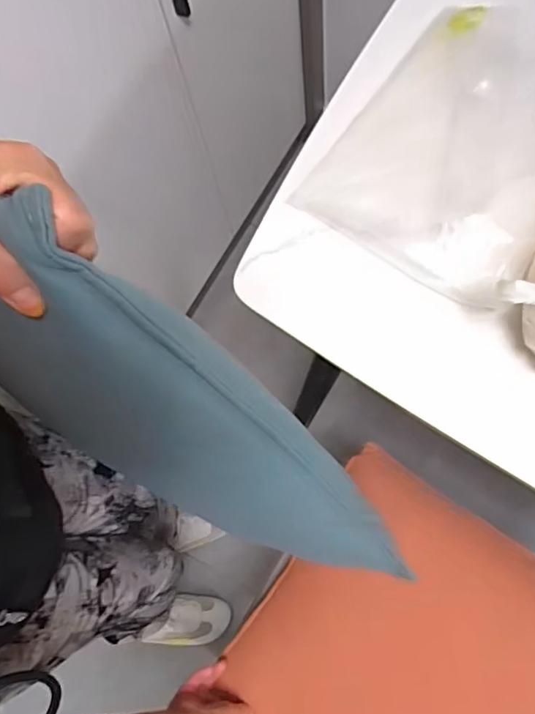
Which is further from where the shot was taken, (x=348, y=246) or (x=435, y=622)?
(x=435, y=622)

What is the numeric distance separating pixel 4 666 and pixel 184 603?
0.614 metres

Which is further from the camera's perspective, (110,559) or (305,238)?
(110,559)

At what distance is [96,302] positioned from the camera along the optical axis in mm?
295

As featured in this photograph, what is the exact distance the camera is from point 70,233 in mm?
286

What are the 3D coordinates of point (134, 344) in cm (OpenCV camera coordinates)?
(-7.3, -0.2, 31.0)

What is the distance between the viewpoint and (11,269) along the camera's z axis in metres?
0.285

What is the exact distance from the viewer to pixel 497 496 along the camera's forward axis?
1.061m

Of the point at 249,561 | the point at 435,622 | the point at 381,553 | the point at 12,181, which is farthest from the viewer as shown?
the point at 249,561

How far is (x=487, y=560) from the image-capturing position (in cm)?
61.7

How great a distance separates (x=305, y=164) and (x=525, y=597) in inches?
22.71

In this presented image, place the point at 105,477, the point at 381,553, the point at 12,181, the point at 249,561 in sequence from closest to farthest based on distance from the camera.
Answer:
the point at 12,181 < the point at 381,553 < the point at 105,477 < the point at 249,561

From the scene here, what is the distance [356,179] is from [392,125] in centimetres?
6.7

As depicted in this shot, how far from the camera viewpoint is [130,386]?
341 mm

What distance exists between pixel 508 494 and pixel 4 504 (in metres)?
0.963

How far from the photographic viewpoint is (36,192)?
276mm

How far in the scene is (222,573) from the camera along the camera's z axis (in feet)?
3.658

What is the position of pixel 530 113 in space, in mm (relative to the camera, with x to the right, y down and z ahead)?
(277, -243, 555)

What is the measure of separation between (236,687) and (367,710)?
0.555ft

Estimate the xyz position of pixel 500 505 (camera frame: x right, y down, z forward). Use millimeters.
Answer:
(524, 337, 1057)

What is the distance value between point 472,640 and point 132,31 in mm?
980

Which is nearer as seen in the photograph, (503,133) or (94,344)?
(94,344)

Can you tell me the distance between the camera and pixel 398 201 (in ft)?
1.797
